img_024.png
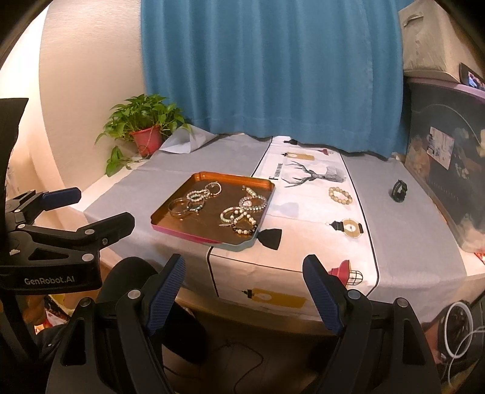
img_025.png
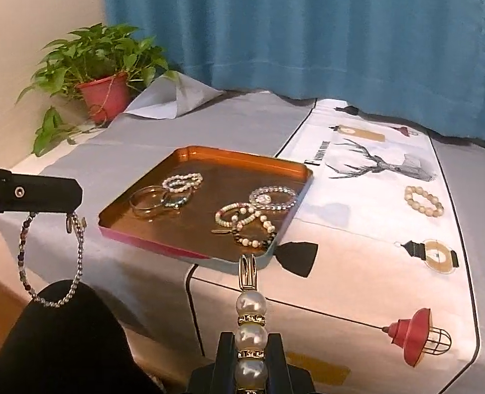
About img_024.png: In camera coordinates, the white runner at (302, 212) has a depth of 42 cm.
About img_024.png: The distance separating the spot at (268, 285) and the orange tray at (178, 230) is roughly 22 cm.
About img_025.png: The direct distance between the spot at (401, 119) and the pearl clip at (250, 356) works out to 87 cm.
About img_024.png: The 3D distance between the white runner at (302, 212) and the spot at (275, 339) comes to 55 cm.
